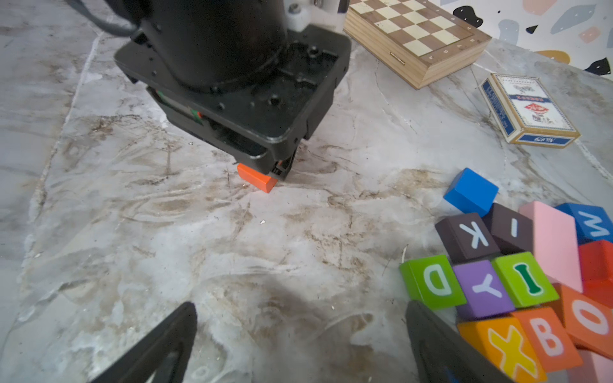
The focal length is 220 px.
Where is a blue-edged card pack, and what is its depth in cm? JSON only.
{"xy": [531, 120], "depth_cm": 21.9}
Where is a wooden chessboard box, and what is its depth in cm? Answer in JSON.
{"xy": [424, 43], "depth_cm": 25.8}
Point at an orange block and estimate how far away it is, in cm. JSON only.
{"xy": [499, 338], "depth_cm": 12.6}
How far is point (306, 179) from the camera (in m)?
0.193
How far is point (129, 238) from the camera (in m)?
0.159
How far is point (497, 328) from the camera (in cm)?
12.8
